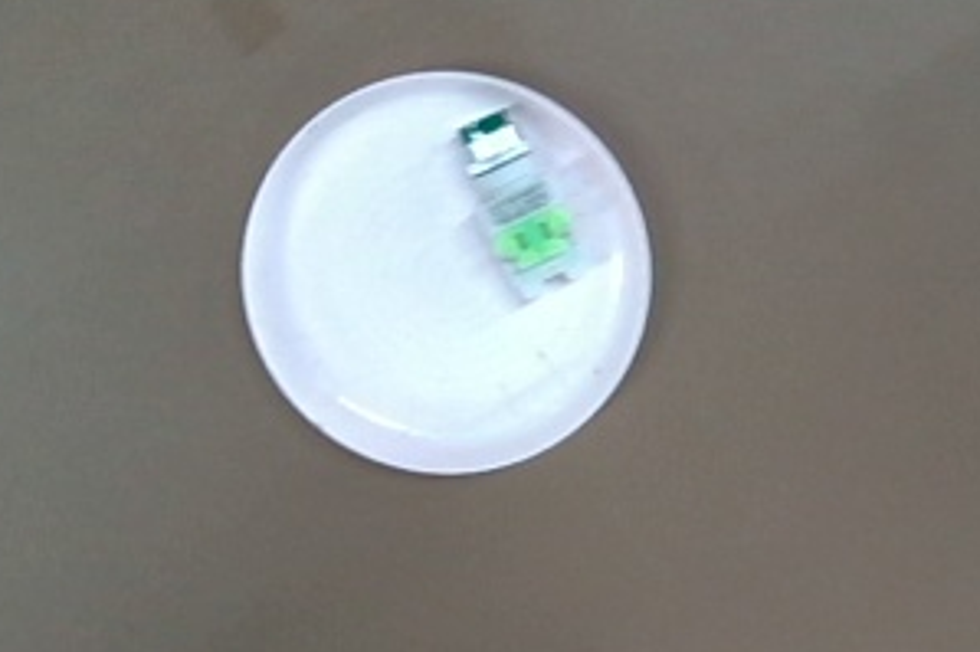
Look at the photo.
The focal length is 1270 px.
| breadth of the white plate | 19 cm |
| the white-and-green component z distance from camera | 56 cm |
